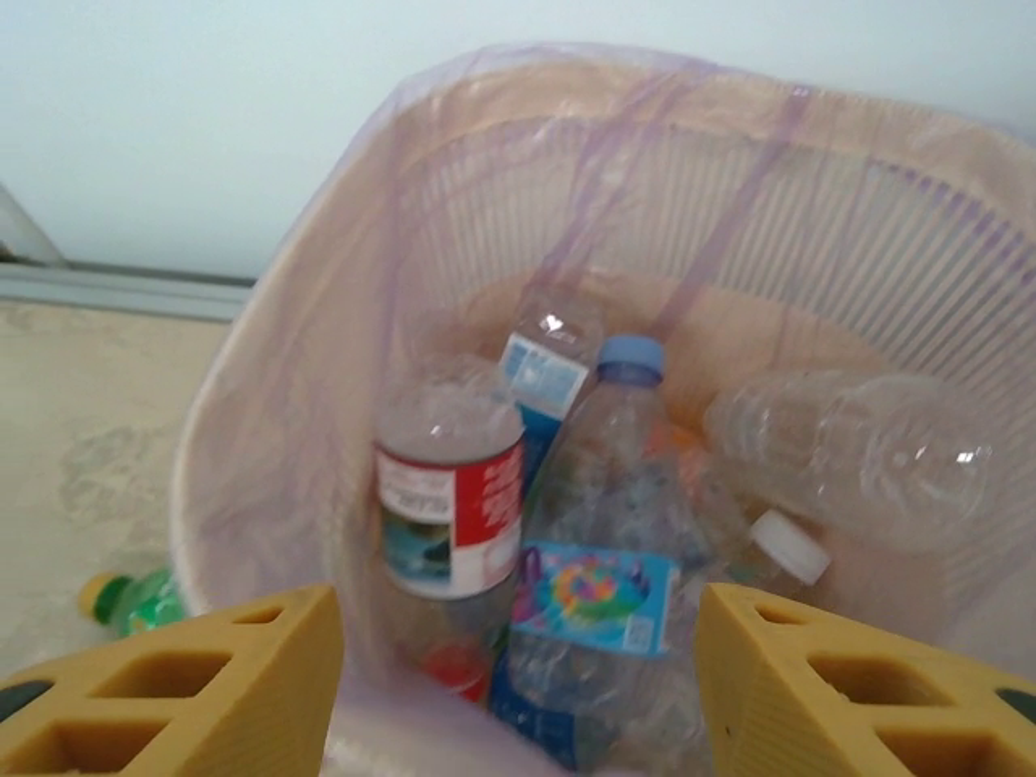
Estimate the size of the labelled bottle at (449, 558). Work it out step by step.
True size ≈ 14.5 cm
Edge pixels: (449, 356), (449, 685)
Size in the image = 685 − 356 = 329 px
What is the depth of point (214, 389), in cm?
16.6
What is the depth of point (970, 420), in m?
0.22
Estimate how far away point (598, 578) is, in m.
0.26
